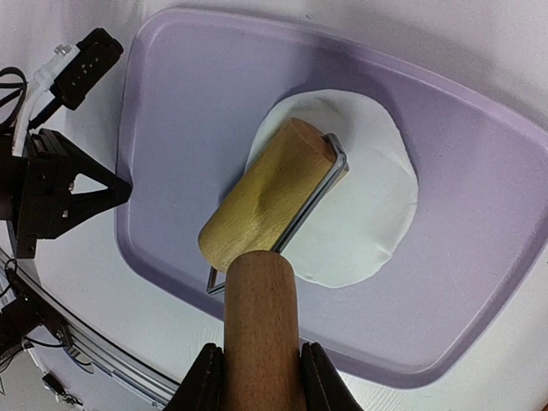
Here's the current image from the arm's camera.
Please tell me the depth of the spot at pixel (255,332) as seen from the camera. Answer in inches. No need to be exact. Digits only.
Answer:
3
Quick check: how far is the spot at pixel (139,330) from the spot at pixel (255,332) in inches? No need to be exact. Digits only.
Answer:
12
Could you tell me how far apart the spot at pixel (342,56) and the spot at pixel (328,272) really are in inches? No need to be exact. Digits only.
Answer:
5
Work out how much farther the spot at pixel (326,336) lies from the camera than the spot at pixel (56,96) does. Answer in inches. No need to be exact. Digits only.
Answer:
3
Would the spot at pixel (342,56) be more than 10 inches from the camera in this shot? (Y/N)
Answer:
N
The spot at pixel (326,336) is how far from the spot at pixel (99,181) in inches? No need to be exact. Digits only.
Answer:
8
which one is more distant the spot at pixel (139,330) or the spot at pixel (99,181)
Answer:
spot at pixel (139,330)
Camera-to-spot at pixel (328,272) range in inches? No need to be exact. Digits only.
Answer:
8
